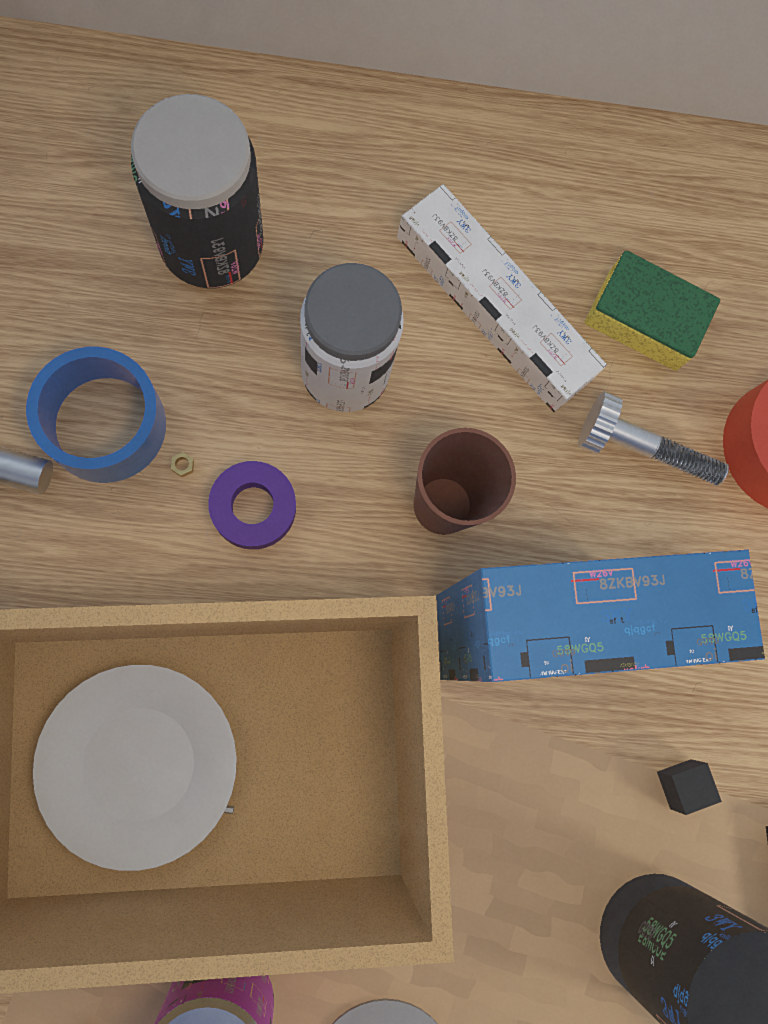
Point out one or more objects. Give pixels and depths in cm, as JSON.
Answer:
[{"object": "box", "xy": [499, 298], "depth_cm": 70.6}]

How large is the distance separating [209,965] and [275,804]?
179 mm

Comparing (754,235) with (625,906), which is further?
(754,235)

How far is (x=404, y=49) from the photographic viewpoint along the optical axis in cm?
74.6

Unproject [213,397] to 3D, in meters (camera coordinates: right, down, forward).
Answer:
(-0.135, -0.090, 0.711)

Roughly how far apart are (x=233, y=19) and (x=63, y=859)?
2.170 feet

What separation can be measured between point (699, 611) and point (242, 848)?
36.6 cm

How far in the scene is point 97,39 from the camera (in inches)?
29.79

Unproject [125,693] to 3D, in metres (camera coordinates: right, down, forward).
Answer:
(-0.187, 0.131, 0.651)

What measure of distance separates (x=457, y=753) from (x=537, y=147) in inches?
20.09

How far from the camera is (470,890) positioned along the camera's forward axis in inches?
26.02

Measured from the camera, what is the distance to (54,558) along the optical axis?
67.8cm

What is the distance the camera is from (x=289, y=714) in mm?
669

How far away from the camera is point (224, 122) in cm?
60.3

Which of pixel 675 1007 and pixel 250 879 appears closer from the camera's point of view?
pixel 675 1007

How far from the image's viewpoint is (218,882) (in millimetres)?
644

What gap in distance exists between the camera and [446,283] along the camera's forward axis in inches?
28.74

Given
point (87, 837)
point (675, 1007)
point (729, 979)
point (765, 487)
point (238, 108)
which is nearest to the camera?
point (729, 979)
